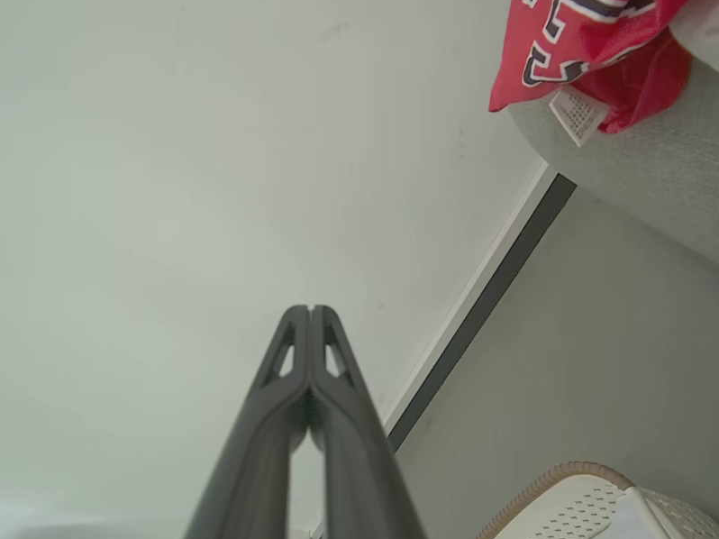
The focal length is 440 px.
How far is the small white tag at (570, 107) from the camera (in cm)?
21.2
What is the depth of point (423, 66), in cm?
55.8
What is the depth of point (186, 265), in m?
0.67
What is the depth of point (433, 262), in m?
0.70
